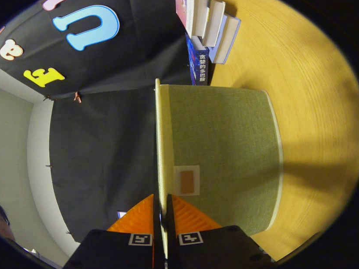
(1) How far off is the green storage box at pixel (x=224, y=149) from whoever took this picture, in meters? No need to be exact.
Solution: 0.17 m.
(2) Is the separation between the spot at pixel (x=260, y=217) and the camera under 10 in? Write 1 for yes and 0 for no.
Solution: 1
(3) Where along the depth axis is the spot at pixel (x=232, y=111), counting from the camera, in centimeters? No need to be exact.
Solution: 18 cm.
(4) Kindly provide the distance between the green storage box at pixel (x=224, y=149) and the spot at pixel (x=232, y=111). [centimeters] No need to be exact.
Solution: 6 cm.
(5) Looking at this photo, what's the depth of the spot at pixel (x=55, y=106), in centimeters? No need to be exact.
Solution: 107 cm.
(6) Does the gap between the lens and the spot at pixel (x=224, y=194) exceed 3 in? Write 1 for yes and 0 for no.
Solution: 1
